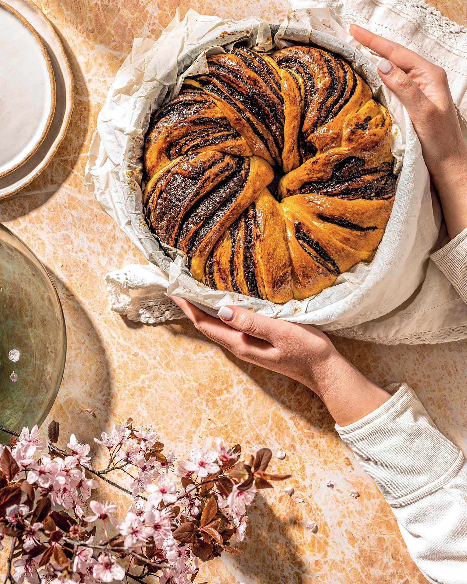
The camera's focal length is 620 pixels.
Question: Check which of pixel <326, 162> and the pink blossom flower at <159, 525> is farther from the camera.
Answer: pixel <326, 162>

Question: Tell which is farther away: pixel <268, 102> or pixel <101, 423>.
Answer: pixel <101, 423>

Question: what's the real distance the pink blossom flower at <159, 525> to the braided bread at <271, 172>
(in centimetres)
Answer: 31.5

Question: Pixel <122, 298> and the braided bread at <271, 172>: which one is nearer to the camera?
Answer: braided bread at <271, 172>

